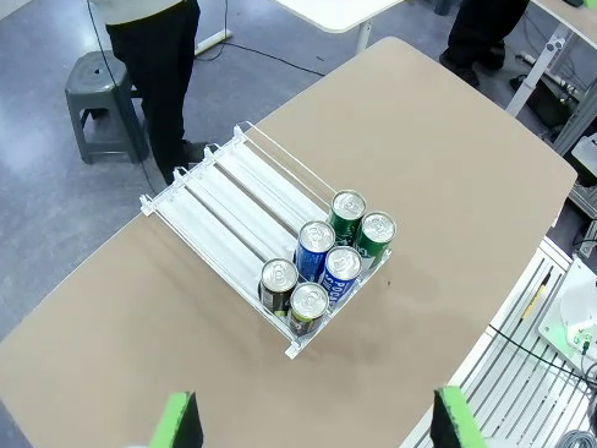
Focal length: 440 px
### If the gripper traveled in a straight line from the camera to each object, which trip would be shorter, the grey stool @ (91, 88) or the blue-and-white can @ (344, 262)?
the blue-and-white can

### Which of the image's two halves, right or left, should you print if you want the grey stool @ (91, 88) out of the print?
right

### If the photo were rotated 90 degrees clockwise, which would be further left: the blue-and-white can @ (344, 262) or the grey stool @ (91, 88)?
the blue-and-white can

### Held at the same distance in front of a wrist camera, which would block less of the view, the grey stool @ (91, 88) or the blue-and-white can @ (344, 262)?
the blue-and-white can

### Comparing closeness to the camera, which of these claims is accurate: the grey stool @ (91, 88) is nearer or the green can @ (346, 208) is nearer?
the green can is nearer

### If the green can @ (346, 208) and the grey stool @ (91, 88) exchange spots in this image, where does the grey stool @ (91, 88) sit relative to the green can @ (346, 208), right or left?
right

